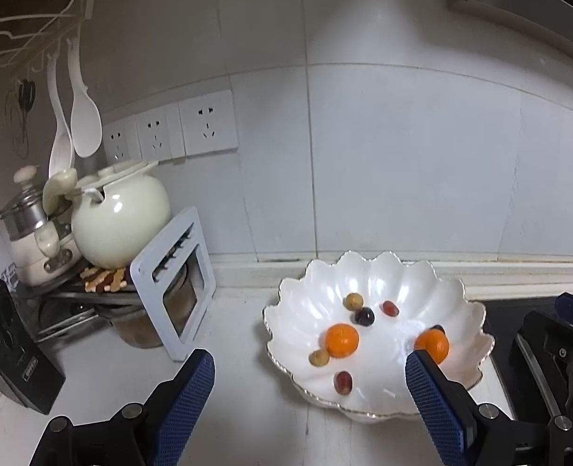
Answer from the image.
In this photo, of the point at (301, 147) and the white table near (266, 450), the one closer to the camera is the white table near (266, 450).
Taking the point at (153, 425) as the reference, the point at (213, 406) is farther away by 234 mm.
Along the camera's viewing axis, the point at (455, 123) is 349 mm out.
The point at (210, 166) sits 436 mm from the camera.
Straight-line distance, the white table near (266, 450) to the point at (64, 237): 425 mm.
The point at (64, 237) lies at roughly 365 mm from the camera.
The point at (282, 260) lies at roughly 497 mm from the camera.
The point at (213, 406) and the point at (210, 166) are 344 mm apart.
